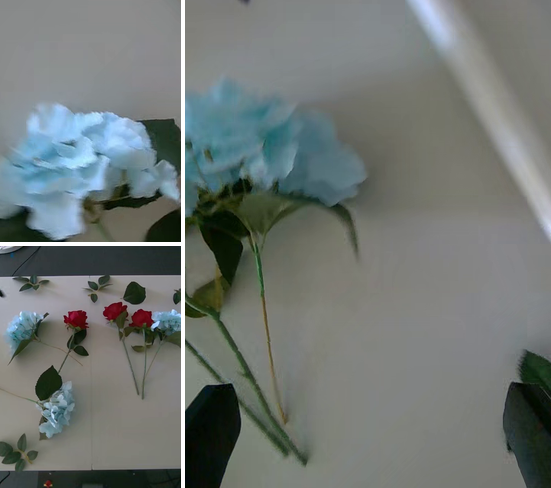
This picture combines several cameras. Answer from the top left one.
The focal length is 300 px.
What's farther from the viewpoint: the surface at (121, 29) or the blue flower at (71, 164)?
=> the surface at (121, 29)
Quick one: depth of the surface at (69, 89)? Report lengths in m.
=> ~0.280 metres
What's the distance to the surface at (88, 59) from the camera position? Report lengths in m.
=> ~0.279 metres
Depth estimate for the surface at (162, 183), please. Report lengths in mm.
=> ~235 millimetres
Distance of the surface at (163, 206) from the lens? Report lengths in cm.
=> ~35.5 centimetres
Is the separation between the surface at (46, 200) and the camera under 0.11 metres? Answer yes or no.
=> no
